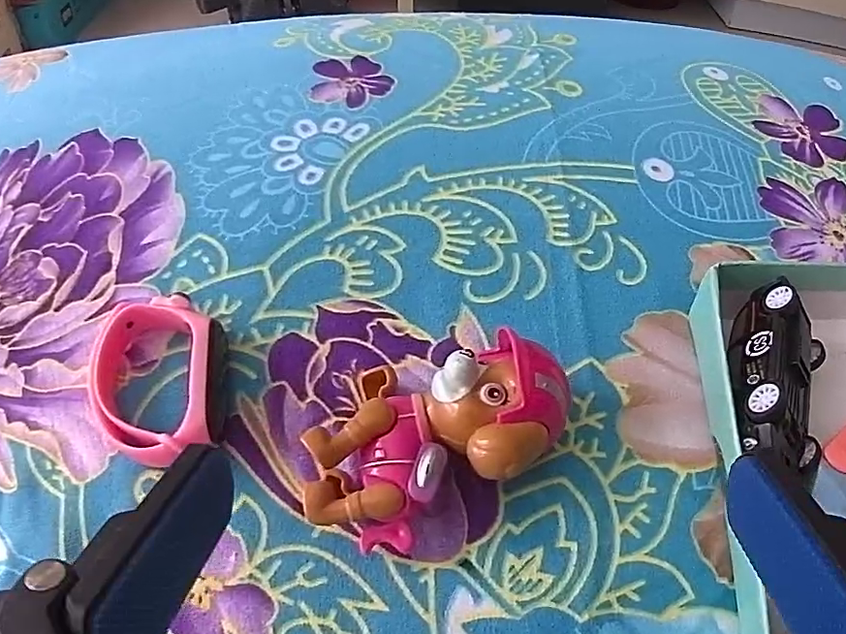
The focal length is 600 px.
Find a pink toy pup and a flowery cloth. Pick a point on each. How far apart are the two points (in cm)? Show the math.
Pink toy pup: pixel (493, 406), depth ~ 15.8 cm
Flowery cloth: pixel (396, 188), depth ~ 24.4 cm
Difference across the image ~ 8.1 cm
Depth difference = 24.4 - 15.8 = 8.6 cm
Straight-line distance = sqrt(difference across the image**2 + depth difference**2) = sqrt(8.1**2 + 8.6**2) = 11.8 cm
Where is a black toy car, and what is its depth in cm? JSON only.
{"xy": [773, 350], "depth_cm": 16.4}
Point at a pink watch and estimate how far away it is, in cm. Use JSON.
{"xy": [171, 315], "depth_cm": 18.7}
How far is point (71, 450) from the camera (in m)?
0.163
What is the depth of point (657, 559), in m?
0.156
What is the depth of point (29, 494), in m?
0.149
